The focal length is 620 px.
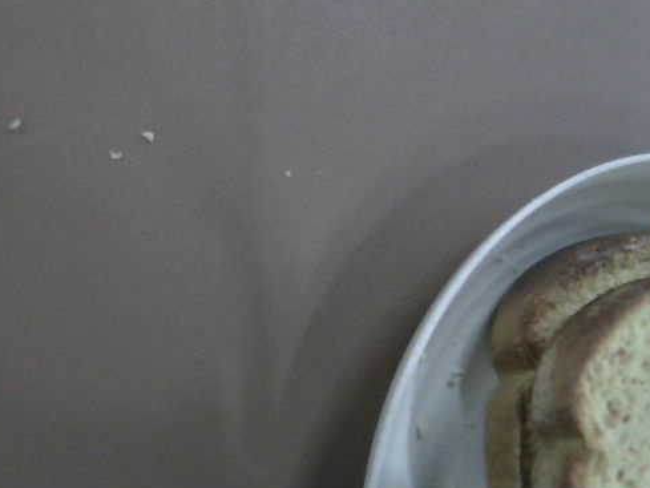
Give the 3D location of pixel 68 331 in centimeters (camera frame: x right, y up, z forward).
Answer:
(-5.8, -2.0, 14.2)

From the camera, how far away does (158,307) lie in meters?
0.149

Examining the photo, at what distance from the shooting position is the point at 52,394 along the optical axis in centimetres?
14.0

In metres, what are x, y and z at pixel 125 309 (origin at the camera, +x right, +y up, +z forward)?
(-0.047, -0.015, 0.146)

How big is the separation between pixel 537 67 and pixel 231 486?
148 mm

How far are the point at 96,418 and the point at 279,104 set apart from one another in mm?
88

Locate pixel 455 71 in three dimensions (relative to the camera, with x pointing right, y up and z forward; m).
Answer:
(0.038, 0.050, 0.179)

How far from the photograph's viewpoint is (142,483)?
0.476 ft

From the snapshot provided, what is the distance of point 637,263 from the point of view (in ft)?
0.553

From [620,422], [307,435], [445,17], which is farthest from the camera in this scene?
[445,17]

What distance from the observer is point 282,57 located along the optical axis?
6.38 inches

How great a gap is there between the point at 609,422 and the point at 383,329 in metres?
0.060

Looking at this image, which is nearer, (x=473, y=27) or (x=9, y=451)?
(x=9, y=451)

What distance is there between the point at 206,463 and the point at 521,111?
0.436ft

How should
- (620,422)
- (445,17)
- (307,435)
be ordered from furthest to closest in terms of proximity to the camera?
(445,17) → (307,435) → (620,422)

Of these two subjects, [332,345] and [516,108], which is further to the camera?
[516,108]

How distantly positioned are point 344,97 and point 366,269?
0.153ft

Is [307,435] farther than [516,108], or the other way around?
[516,108]

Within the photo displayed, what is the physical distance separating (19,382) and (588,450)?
126mm

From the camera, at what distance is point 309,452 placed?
0.518 ft

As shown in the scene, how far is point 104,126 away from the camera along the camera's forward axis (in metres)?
0.147

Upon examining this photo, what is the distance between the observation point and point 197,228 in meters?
0.153

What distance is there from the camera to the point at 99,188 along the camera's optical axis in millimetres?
146
